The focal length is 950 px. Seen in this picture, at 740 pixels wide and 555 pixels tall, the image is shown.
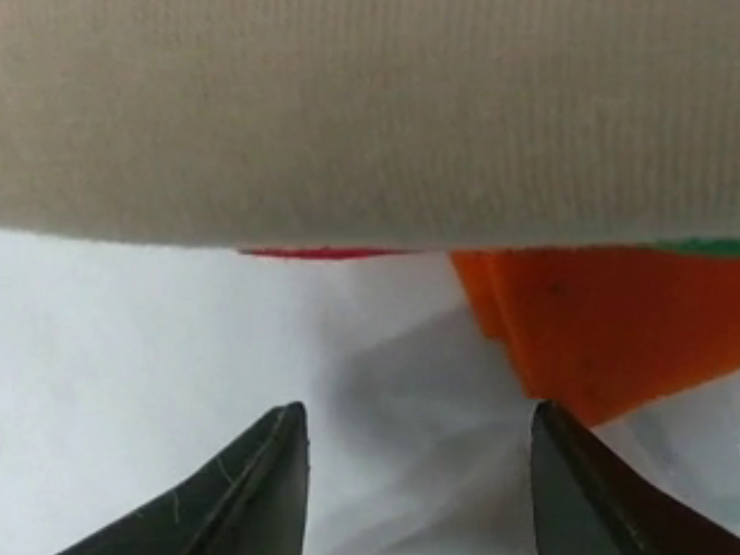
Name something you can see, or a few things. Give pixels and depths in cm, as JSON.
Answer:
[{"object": "orange-red tee", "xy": [719, 315], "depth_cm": 12.7}]

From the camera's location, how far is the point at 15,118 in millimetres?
68

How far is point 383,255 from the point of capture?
0.158 m

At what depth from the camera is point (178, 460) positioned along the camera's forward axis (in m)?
0.175

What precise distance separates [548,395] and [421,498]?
4.0 cm

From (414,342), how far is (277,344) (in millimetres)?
24

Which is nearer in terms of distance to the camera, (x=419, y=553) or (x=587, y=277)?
(x=587, y=277)

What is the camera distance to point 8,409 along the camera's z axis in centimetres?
18.2

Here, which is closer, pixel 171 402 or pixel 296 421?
pixel 296 421

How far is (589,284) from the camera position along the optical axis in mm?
132

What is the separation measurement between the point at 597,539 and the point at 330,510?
0.084 metres

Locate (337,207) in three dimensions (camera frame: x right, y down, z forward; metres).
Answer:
(-0.002, -0.005, 0.063)

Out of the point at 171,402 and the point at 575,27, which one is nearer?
the point at 575,27

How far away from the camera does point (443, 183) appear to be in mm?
58

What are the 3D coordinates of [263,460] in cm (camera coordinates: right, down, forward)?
(-1.3, 2.3, 11.7)

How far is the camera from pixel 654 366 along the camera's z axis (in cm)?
13.1

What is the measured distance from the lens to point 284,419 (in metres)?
0.138

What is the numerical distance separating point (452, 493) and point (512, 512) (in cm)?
1.1
